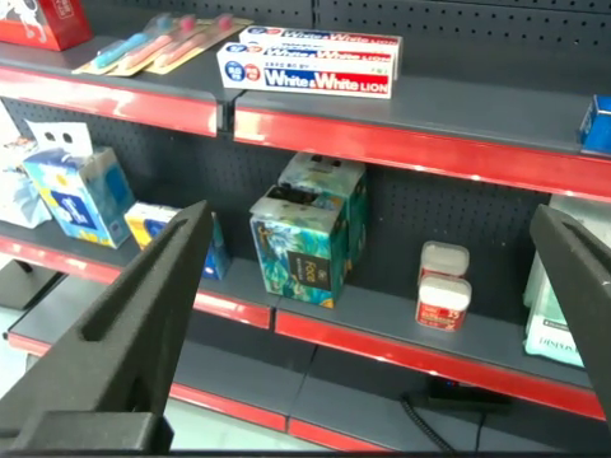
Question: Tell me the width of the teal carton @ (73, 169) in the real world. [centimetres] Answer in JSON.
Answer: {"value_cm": 15.9}

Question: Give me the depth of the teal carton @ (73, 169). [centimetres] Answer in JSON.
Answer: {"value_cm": 70.7}

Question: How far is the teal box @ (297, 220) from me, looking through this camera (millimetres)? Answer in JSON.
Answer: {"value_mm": 626}

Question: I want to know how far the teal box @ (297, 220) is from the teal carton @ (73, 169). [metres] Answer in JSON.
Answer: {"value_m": 0.408}

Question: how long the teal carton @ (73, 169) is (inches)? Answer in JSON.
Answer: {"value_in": 9.7}

